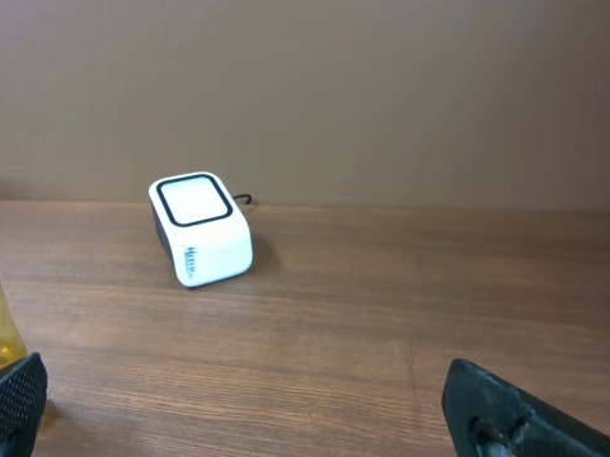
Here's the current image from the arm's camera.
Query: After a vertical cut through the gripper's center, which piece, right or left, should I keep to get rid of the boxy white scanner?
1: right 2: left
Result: 1
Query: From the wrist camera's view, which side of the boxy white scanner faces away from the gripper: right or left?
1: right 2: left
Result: 2
